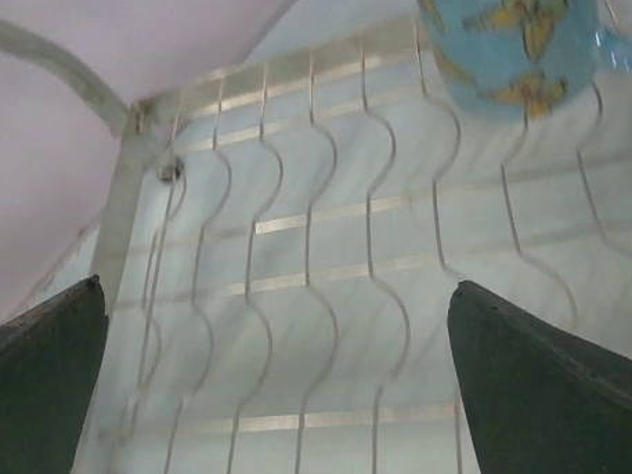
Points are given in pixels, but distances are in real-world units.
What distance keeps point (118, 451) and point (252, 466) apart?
8.0cm

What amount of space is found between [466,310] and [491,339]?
1.7cm

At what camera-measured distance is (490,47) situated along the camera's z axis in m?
0.293

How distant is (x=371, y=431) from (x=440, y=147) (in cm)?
16.8

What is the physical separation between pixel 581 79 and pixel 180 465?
323 mm

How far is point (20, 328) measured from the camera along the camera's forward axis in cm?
10.7

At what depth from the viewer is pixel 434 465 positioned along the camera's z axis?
1.022 ft

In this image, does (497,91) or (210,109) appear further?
(210,109)

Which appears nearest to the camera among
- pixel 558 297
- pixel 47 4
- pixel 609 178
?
pixel 558 297

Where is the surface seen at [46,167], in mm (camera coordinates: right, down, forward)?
(-248, -63, 533)

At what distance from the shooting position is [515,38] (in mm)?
287

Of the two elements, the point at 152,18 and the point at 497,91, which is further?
the point at 152,18

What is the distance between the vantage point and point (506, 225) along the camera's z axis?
0.313 metres

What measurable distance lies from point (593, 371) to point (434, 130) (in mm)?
284

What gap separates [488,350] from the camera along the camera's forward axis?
4.86 inches

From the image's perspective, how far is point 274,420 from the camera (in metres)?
0.307

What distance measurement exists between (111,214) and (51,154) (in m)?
0.165

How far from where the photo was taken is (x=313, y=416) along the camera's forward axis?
0.979 feet

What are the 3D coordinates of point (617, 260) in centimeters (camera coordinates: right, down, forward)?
(13.9, 1.1, 28.2)

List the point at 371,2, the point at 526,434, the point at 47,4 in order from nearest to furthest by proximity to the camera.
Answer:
1. the point at 526,434
2. the point at 47,4
3. the point at 371,2

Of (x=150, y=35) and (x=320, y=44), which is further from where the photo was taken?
(x=150, y=35)

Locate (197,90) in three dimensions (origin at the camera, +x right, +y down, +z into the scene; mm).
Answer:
(-92, -112, 452)

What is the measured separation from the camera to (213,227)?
39.7 cm
